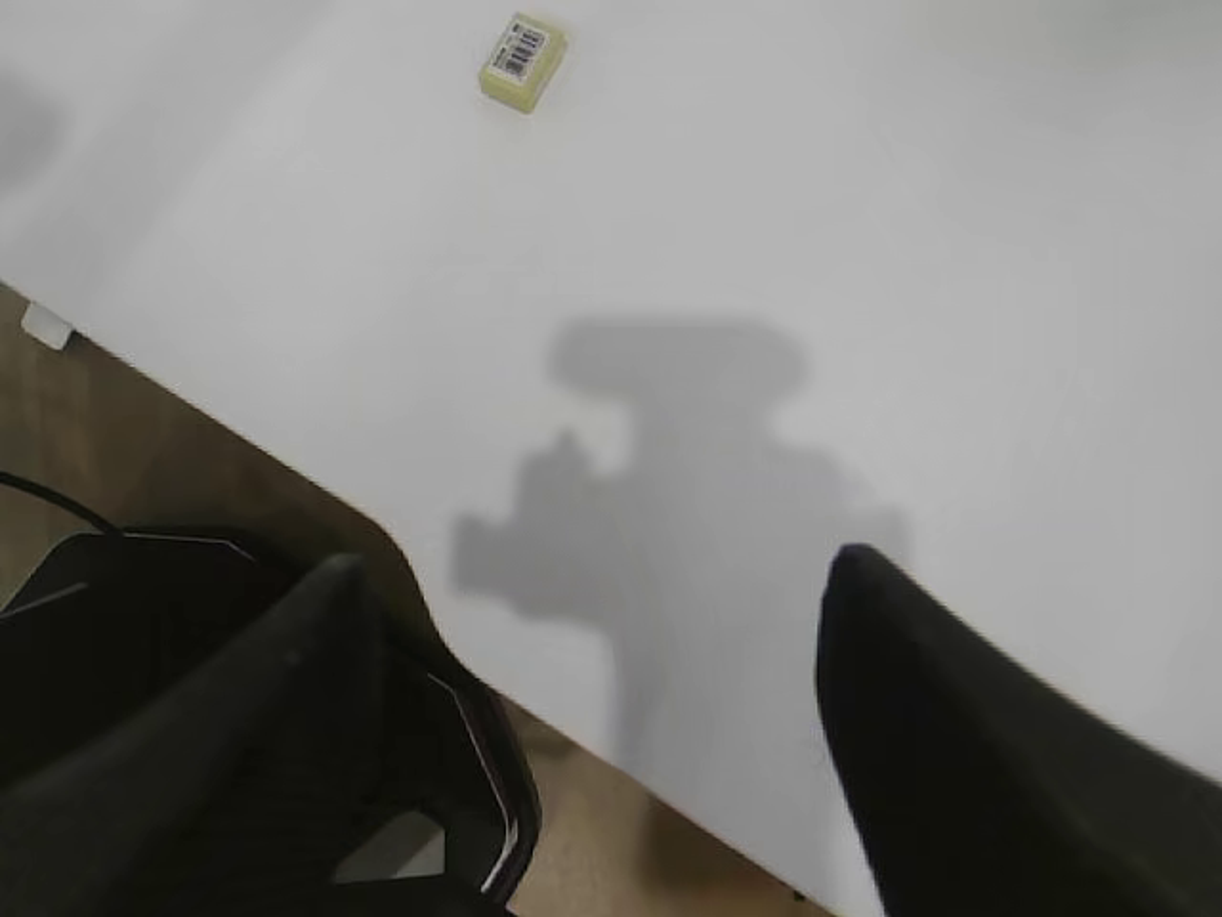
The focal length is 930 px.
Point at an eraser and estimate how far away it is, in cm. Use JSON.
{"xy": [520, 58], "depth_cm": 34.9}
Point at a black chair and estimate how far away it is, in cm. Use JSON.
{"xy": [231, 726], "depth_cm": 7.9}
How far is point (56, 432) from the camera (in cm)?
103.2
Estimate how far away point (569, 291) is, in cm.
33.6
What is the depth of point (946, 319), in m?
0.334
